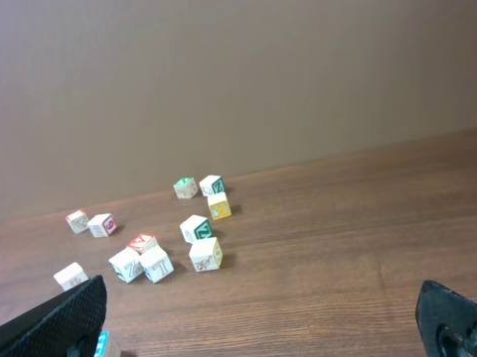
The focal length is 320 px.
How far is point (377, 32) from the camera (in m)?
0.524
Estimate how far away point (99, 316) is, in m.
0.091
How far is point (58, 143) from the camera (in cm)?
63.0
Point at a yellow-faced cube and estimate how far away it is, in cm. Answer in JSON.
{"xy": [217, 199], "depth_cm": 50.9}
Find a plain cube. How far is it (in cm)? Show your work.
Location: (206, 253)
Opposite edges: (189, 258), (222, 251)
Size in pixels = √((222 − 189)² + (258 − 251)²) = 34 px
Actual size ≈ 4.0 cm
Distance = focal length × actual size ÷ size in pixels = 320 × 4.0 ÷ 34 = 37.6 cm
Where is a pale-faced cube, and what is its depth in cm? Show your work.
Location: (128, 269)
Opposite edges: (119, 252), (136, 276)
Size in pixels = √((136 − 119)² + (276 − 252)²) = 29 px
Actual size ≈ 3.9 cm
Distance = focal length × actual size ÷ size in pixels = 320 × 3.9 ÷ 29 = 43.0 cm
